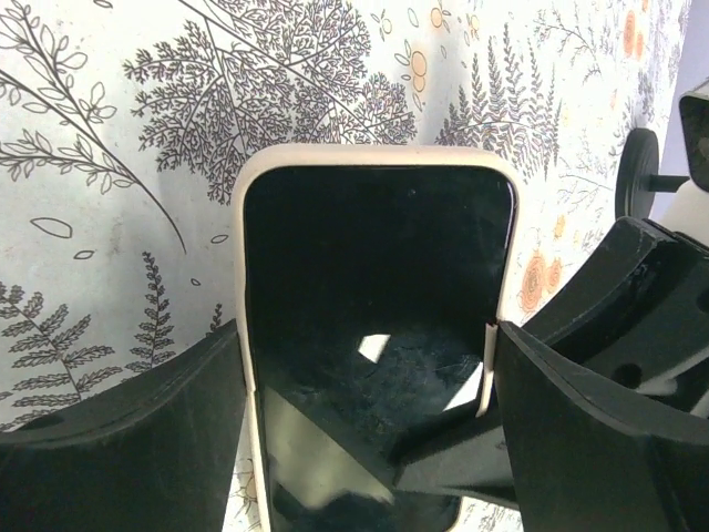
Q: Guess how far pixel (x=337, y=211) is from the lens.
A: I'd estimate 116 mm.
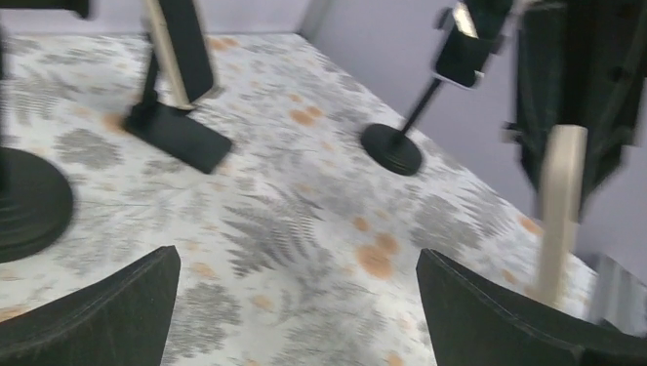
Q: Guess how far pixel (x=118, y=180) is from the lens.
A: I'd estimate 390 mm.
